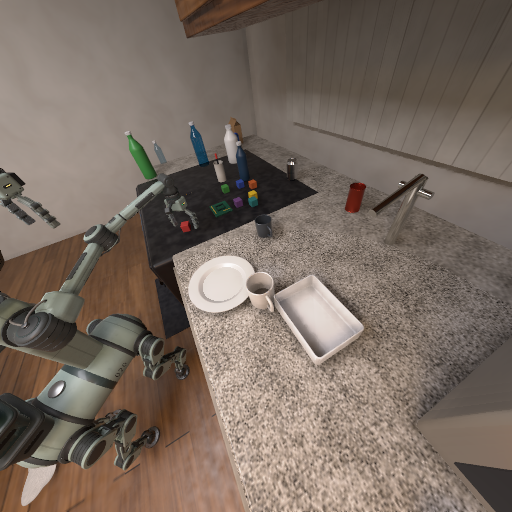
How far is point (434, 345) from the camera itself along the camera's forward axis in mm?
527

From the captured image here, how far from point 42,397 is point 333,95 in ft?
7.920

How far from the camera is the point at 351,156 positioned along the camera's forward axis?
5.698 ft

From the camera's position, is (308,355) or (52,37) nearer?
(308,355)

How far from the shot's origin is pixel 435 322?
565mm

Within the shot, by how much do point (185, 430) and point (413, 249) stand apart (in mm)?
1502

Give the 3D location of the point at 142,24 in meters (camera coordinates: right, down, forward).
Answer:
(-1.099, -2.242, 1.898)

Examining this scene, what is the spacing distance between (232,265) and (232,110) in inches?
109.56

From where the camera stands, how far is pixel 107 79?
2.006 meters

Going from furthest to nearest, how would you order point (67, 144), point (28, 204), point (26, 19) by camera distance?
point (67, 144), point (26, 19), point (28, 204)

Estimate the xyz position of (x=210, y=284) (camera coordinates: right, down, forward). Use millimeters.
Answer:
(-176, 110, 759)

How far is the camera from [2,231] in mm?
2343

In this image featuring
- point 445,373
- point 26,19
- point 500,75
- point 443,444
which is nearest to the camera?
point 443,444

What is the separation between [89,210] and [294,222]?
2969 millimetres

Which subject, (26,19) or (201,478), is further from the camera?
(26,19)

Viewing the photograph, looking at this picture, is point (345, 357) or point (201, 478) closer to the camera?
point (345, 357)

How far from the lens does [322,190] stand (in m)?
1.113

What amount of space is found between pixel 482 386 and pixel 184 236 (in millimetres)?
1057

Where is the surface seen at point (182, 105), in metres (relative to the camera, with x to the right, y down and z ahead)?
(-0.903, -1.849, 2.408)

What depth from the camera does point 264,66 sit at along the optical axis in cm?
223.6

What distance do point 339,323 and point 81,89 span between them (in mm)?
3069

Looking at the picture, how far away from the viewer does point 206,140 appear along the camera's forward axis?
2763 mm

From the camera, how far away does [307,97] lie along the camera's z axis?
5.702 feet
